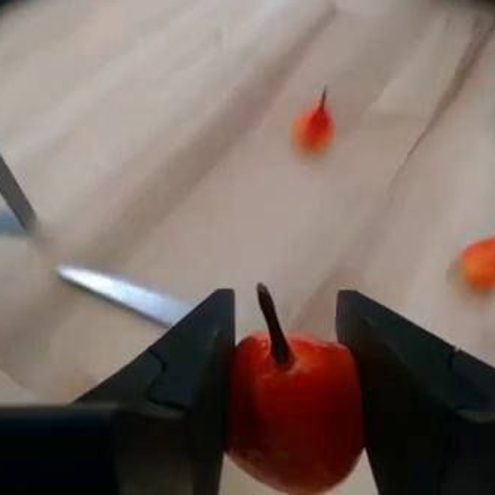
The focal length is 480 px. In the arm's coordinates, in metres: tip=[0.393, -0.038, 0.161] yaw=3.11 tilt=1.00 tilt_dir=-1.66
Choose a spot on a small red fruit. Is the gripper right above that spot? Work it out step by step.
Small red fruit: pixel (289, 405)
Spot straight below the gripper: (239, 469)
Offset right in the image ≈ -0.003 m
Offset up in the image ≈ -0.023 m, after correcting for the viewing angle (in raw pixels, the point is above the landing spot)
Image right, in the arm's axes = (cos(yaw), sin(yaw)) = (cos(3.11), sin(3.11)) = (-1.000, 0.032)
Image up, in the arm's axes = (-sin(yaw), cos(yaw)) = (-0.032, -1.000)
Move = offset right * image right + offset up * image up = -0.003 * (-1.000, 0.032) + (-0.023) * (-0.032, -1.000) = (0.004, 0.023) m
Target = tip + move = (0.393, -0.038) + (0.004, 0.023) = (0.397, -0.015) m
Distance to move = sqrt(0.004^2 + 0.023^2) = 0.023 m
Lined up (within 0.02 m)? 0.023 >= 0.02, so no
